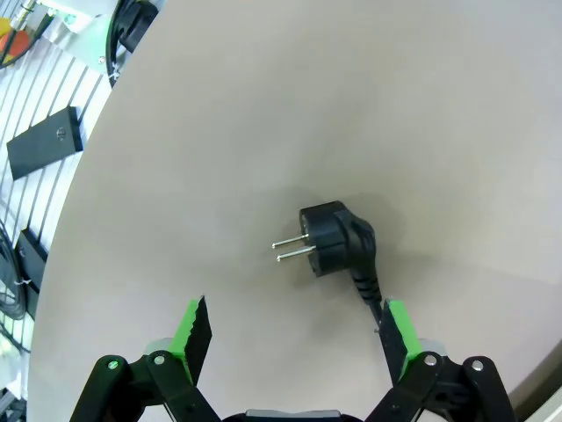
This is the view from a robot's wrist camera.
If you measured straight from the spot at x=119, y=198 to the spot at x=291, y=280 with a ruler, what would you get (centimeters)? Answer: 12.3 centimeters
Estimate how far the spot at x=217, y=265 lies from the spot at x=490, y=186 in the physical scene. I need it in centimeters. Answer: 17.6 centimeters
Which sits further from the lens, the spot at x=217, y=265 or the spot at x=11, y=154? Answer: the spot at x=11, y=154
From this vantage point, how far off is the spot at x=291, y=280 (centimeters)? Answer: 19.1 centimeters
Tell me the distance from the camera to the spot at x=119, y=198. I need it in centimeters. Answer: 19.0 centimeters
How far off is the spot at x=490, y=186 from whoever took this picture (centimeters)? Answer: 16.4 centimeters
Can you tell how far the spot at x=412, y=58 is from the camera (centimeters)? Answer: 15.2 centimeters
